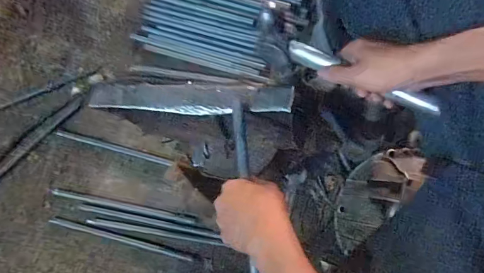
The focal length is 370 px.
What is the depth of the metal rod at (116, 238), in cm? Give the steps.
Endpoints: (50, 218), (200, 260)
True size ≈ 35.1 cm
Size in the image = √((200 − 50)² + (260 − 218)²) = 156 px
Depth = focal length × true size / size in the image = 370 × 35.1 / 156 = 83.2 cm
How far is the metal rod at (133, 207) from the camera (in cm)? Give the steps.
Endpoints: (50, 191), (198, 222)
True size ≈ 34.6 cm
Size in the image = √((198 − 50)² + (222 − 191)²) = 151 px
Depth = focal length × true size / size in the image = 370 × 34.6 / 151 = 84.8 cm
